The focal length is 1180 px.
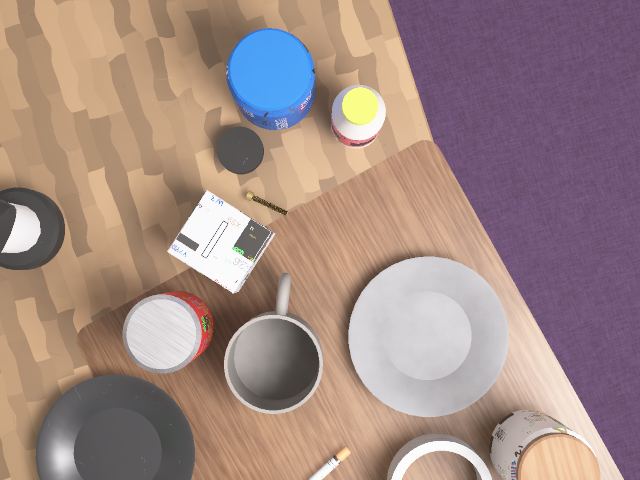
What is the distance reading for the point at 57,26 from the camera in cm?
111.0

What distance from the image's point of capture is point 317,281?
110.5 cm

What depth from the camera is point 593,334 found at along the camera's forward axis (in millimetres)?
1906

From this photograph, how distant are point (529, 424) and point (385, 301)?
0.579ft

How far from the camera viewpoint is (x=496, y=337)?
109.0cm

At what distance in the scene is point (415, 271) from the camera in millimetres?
1092

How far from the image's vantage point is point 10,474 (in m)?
1.10

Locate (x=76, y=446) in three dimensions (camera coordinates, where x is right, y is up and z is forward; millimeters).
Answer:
(-226, -192, 1098)

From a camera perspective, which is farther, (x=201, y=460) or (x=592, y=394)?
(x=592, y=394)

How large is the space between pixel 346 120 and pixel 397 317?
20.7 centimetres

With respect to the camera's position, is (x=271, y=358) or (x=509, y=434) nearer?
(x=509, y=434)

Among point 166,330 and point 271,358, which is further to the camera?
point 271,358

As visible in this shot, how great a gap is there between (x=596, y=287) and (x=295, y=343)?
934 mm

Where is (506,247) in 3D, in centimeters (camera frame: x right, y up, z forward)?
(30.1, -1.2, 190.9)

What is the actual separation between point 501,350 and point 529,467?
15.7cm

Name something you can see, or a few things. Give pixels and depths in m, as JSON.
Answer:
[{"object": "can", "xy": [167, 331], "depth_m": 0.982}, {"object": "bolt", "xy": [261, 201], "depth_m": 1.100}]

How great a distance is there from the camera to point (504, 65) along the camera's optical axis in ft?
6.28

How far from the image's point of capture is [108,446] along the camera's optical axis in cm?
109.8
